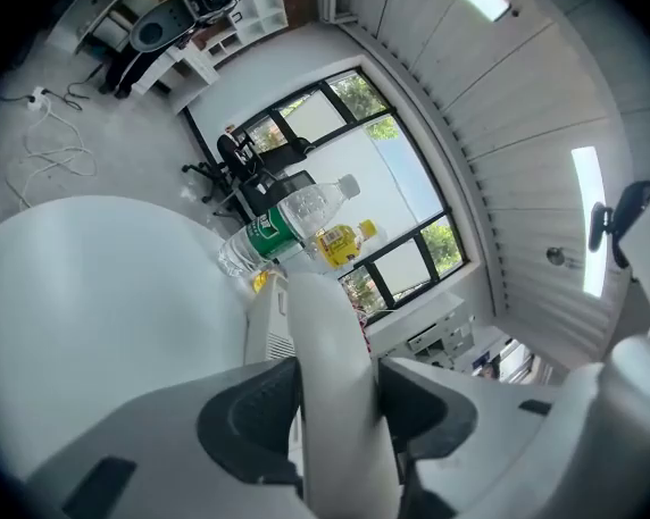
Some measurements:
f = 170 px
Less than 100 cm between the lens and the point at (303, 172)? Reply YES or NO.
NO

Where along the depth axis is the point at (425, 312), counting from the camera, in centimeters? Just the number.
199.6

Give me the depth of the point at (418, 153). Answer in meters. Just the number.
2.141

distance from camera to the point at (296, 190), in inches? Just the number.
70.0

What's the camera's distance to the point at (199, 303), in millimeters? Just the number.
171

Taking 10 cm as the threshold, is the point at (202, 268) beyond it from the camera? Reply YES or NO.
YES

